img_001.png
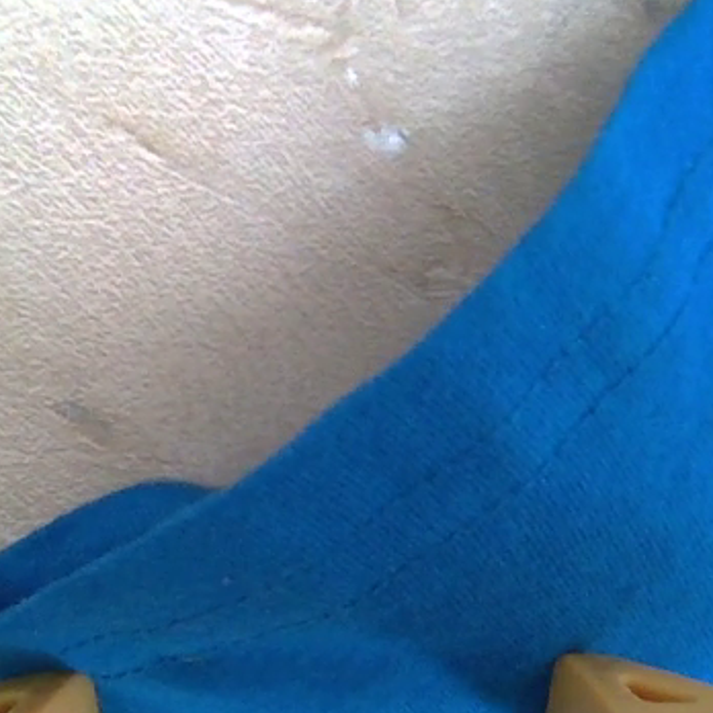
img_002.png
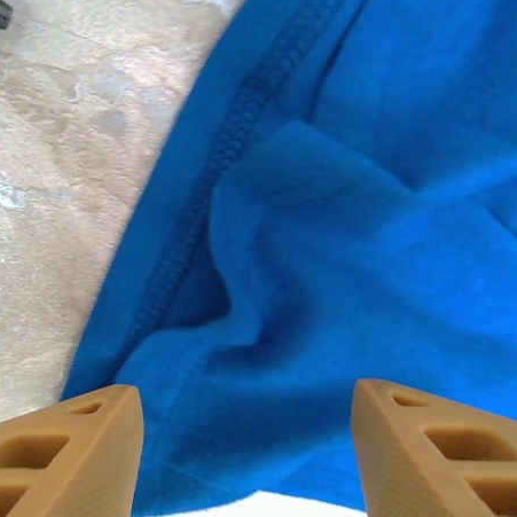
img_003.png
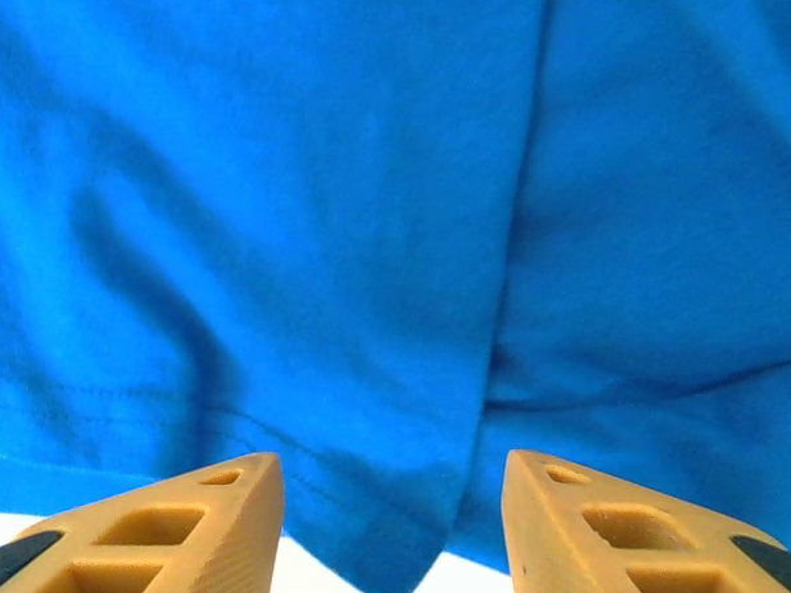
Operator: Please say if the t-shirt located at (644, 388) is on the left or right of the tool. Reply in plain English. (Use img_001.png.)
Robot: Aligning the TCP with the t-shirt located at (644, 388) requires a shift to the right.
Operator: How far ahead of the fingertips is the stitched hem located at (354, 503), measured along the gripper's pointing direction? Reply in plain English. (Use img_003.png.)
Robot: The along-axis distance from the fingertips to the stitched hem located at (354, 503) works out to 1 inch.
